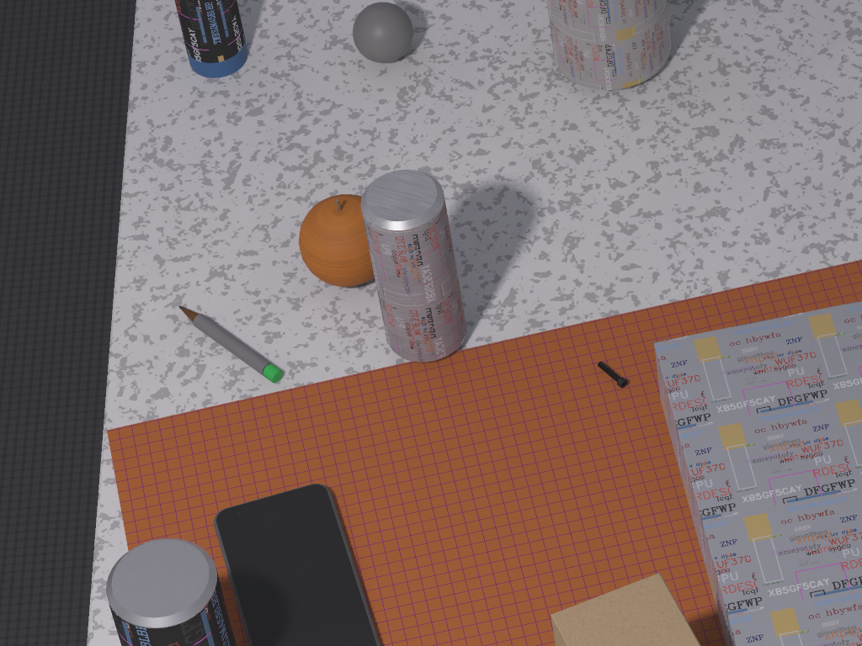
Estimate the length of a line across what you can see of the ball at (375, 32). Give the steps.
Real size ≈ 4.2 cm
Edges: (353, 32), (412, 32)
Apparent size = 412 − 353 = 59 px
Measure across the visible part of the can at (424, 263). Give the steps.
Real size ≈ 5.2 cm
Edges: (374, 272), (454, 258)
Apparent size = √((454 − 374)² + (272 − 258)²) = 81 px
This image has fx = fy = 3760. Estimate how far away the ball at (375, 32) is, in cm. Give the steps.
Depth = focal length × real size / apparent size = 3760 × 4.2 / 59 = 267.7 cm
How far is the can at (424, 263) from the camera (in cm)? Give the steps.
Depth = focal length × real size / apparent size = 3760 × 5.2 / 81 = 241.4 cm
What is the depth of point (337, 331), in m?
2.48
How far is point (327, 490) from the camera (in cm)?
237.8
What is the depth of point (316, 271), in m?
2.48
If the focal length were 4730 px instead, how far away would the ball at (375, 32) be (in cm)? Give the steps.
Depth = focal length × real size / apparent size = 4730 × 4.2 / 59 = 336.7 cm
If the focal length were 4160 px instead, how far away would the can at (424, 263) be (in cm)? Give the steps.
Depth = focal length × real size / apparent size = 4160 × 5.2 / 81 = 267.1 cm
